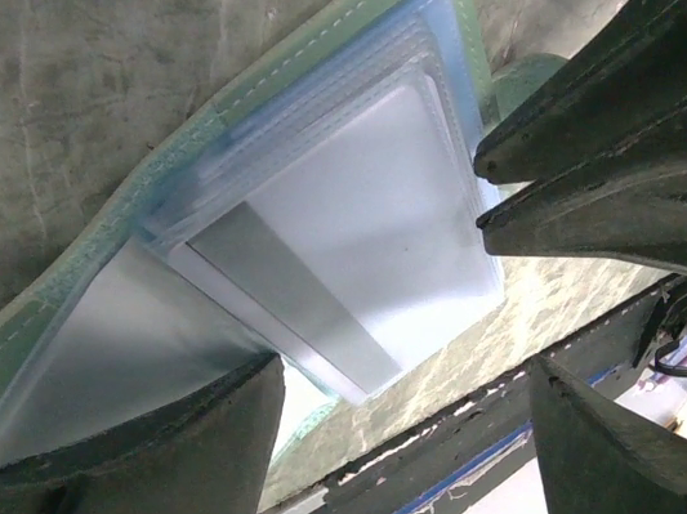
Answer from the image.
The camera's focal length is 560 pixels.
Input: how far left-right is the credit cards @ (356, 245) relative to the hand
Measure in centimeters. A rough figure will do. Don't use digits.
Output: one centimetre to the left
